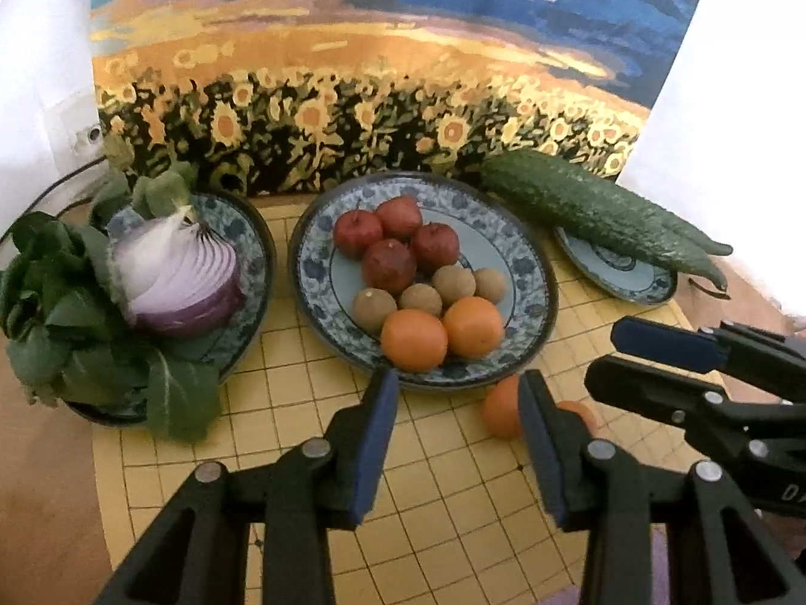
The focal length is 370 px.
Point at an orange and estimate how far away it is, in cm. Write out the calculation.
Location: (415, 335)
Edges: (381, 340), (447, 340)
Size in pixels = 447 - 381 = 66 px
Actual size ≈ 3.3 cm
Distance from the camera = focal length × actual size / size in pixels = 370 × 3.3 / 66 = 18.5 cm
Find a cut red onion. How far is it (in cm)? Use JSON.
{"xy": [176, 272], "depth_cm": 13.7}
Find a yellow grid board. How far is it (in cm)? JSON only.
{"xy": [458, 547], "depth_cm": 14.8}
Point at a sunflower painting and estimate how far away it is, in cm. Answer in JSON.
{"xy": [287, 33], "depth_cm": 17.5}
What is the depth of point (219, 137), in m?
0.205
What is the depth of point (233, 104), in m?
0.193
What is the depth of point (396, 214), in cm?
23.1
